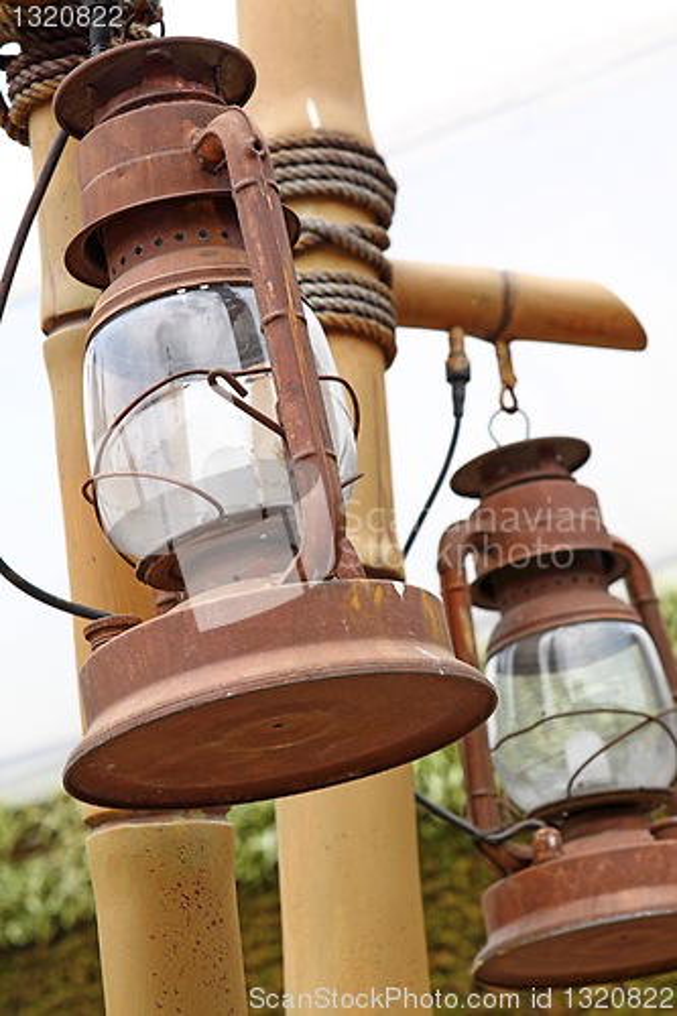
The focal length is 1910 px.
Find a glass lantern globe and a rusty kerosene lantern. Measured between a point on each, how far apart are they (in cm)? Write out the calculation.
Glass lantern globe: at (194, 427), depth ≈ 66.3 cm
Rusty kerosene lantern: at (226, 472), depth ≈ 66.1 cm
Difference across the image ≈ 1.9 cm
Depth difference = 66.3 − 66.1 = 0.2 cm
Straight-line distance = √(difference across the image² + depth difference²) = √(1.9² + 0.2²) = 1.9 cm
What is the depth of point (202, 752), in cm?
62.8
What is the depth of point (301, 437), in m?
0.600
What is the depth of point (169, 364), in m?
0.675
